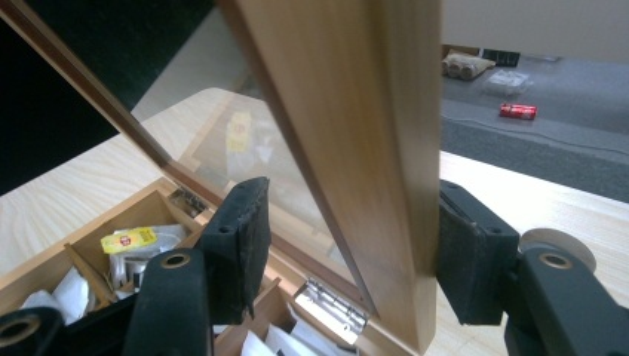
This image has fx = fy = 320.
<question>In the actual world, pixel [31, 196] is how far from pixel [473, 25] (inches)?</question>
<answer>Just about 59.7 inches.</answer>
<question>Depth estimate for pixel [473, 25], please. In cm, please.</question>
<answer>Looks like 131.8 centimetres.</answer>
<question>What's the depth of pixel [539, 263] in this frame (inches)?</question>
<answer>Maybe 2.5 inches.</answer>
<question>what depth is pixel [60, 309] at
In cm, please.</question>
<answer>Close to 18.9 centimetres.</answer>
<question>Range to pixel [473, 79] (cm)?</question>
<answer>It's roughly 176.0 centimetres from the lens.</answer>
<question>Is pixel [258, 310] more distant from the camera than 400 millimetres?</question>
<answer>No.</answer>
